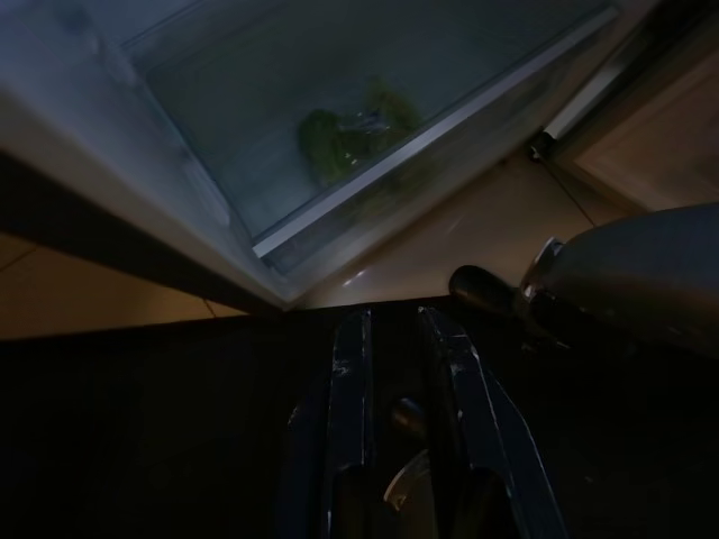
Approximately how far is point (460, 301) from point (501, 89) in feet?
1.152

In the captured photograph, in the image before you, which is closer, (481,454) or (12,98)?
(481,454)

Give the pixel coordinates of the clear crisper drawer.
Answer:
(242, 140)

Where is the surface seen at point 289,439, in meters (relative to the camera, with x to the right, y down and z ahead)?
(-0.011, 0.027, 0.070)

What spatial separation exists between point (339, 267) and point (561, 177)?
402 millimetres

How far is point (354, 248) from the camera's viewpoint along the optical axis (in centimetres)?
58.5

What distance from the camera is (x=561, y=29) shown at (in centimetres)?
45.0

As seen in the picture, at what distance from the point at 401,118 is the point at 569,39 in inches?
6.95

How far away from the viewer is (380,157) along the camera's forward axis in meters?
0.393

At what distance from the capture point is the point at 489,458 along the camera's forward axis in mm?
65

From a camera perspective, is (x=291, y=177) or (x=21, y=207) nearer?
(x=21, y=207)

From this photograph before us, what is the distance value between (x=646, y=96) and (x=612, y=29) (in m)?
0.078

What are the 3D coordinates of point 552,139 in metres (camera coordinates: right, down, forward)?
(0.286, -0.196, 0.652)

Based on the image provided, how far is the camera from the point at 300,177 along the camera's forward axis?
47.1 centimetres

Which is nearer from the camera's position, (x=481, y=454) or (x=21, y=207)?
(x=481, y=454)

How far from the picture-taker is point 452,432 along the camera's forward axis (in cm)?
7.2

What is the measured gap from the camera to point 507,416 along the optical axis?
0.231 feet

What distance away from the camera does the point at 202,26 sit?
457 mm
